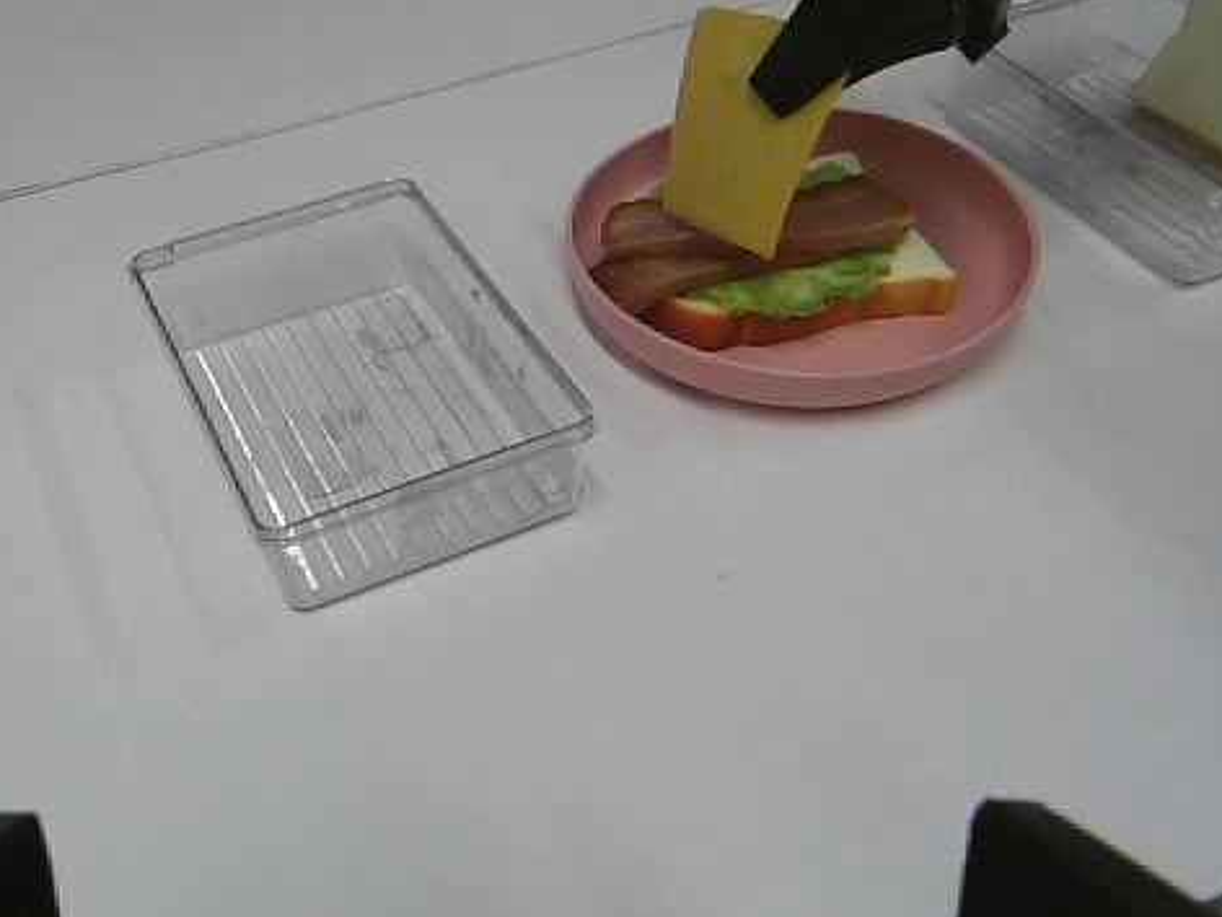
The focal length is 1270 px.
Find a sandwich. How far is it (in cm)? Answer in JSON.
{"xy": [853, 260], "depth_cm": 56.7}
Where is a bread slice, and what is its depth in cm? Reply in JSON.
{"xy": [920, 286], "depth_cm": 56.2}
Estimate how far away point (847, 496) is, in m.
0.507
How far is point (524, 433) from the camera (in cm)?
53.8
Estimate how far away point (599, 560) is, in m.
0.490
